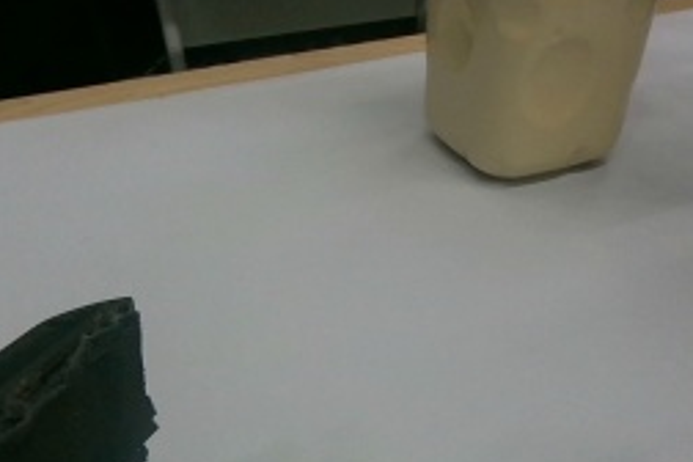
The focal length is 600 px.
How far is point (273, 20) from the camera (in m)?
1.616
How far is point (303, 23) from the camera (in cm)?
164.9
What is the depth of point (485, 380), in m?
0.195
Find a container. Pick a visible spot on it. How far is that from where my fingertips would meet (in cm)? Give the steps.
Where the fingertips would meet: pixel (430, 342), depth ~ 11.4 cm
Container: pixel (540, 67), depth ~ 24.8 cm
Forward = object depth - fingertip depth = 24.8 - 11.4 = 13.4 cm
Right of the fingertips ~ 5.8 cm
Down from the fingertips ~ -10.6 cm
Straight-line distance = sqrt(forward**2 + right**2 + down**2) = sqrt(13.4**2 + 5.8**2 + (-10.6)**2) = 18.0 cm
